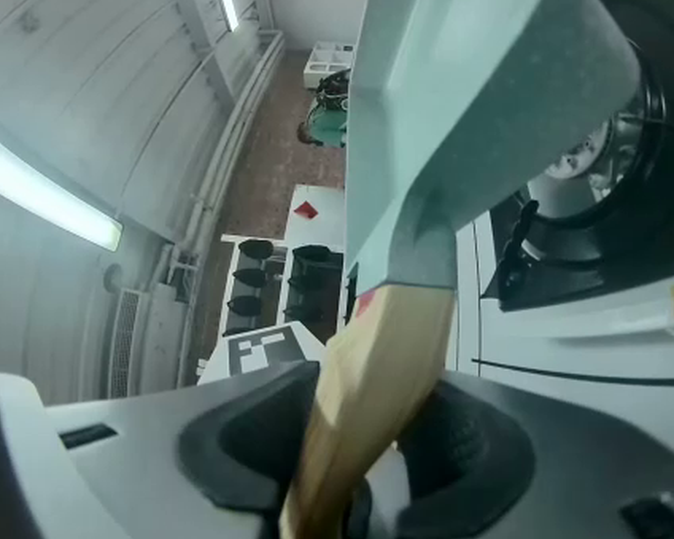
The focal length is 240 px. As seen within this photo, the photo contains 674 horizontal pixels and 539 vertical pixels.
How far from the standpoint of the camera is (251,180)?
2.66m

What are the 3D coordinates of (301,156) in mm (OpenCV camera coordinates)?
(-452, -1365, 2725)

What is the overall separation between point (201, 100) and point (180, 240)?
166.5cm

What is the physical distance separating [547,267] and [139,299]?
2271 millimetres

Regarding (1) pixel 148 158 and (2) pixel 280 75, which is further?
(2) pixel 280 75

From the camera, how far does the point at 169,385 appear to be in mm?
1970

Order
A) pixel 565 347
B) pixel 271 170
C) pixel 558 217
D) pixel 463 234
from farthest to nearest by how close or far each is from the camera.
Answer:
pixel 271 170
pixel 463 234
pixel 565 347
pixel 558 217

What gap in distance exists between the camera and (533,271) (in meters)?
0.14

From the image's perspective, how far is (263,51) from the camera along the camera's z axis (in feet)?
9.89

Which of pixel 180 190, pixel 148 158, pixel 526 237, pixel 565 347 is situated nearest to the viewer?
pixel 526 237

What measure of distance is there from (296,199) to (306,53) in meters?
3.46

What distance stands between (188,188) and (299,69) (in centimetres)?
265.1

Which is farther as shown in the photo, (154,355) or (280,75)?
(280,75)

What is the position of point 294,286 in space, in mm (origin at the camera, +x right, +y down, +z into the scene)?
(-303, 127, 1723)

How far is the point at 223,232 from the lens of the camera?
99.40 inches

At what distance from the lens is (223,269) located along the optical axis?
7.983 feet

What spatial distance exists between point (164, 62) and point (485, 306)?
2.92m

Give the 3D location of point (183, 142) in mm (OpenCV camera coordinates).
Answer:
(-1676, -1323, 2156)

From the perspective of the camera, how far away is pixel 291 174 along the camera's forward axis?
266.8 cm

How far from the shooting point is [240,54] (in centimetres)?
257.9

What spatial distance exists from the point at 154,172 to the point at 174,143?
402 mm

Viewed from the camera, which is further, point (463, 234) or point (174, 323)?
point (174, 323)

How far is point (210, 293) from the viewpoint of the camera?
2373 mm
